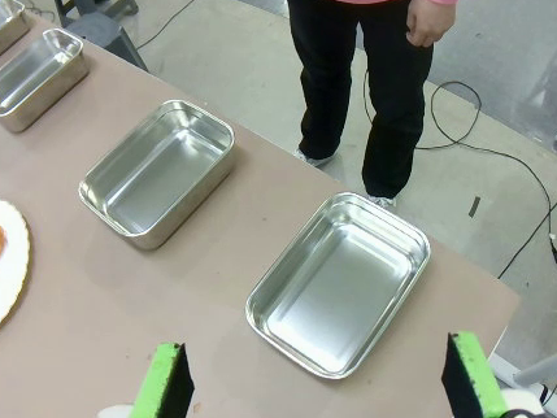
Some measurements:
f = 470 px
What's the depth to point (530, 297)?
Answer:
Approximately 1.37 metres.
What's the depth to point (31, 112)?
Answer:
Approximately 0.66 metres.
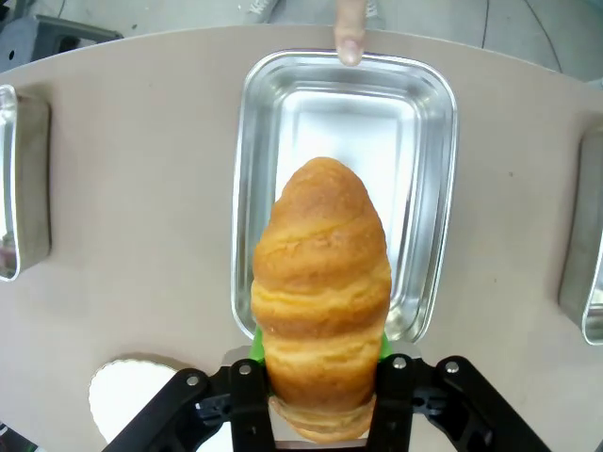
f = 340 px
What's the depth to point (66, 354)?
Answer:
Approximately 0.31 metres.
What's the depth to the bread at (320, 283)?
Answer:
Approximately 0.10 metres.
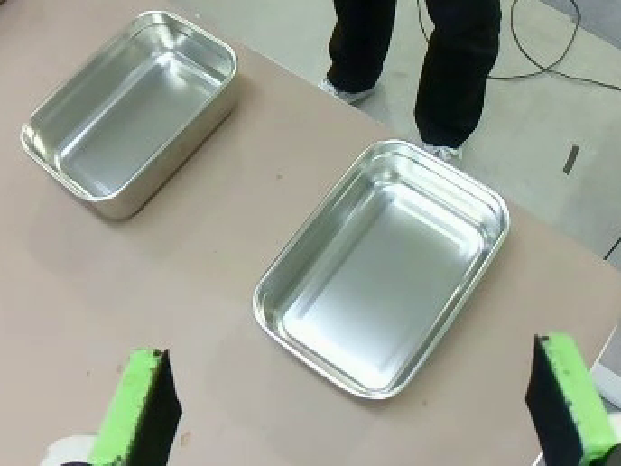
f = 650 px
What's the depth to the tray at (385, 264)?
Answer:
Approximately 0.53 metres.
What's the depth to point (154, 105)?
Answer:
Approximately 0.60 metres.
